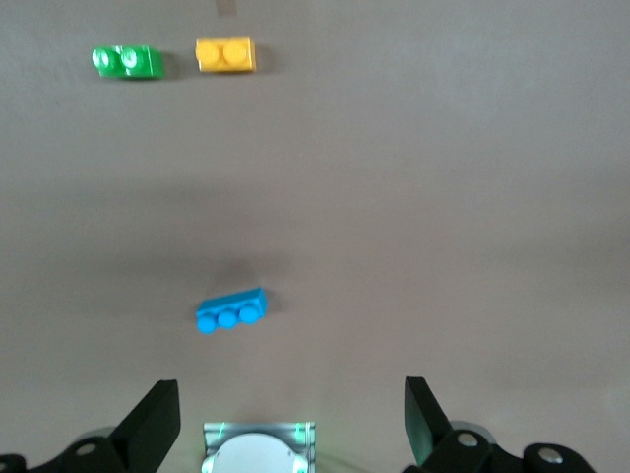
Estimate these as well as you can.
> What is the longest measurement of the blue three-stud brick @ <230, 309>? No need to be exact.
Somewhere around 10 cm.
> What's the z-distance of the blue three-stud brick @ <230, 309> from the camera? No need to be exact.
About 54 cm from the camera.
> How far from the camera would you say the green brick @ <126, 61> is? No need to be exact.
Looks like 43 cm.
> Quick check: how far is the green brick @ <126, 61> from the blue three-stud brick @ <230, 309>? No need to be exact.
Just about 33 cm.
